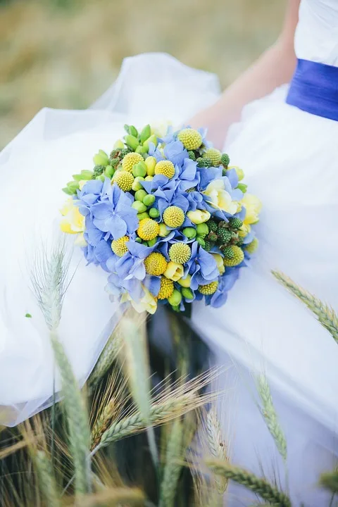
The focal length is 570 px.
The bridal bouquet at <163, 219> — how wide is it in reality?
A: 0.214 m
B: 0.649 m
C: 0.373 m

A

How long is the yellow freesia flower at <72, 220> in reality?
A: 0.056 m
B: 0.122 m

A

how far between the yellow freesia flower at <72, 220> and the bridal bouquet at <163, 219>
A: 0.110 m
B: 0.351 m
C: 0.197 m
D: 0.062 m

A

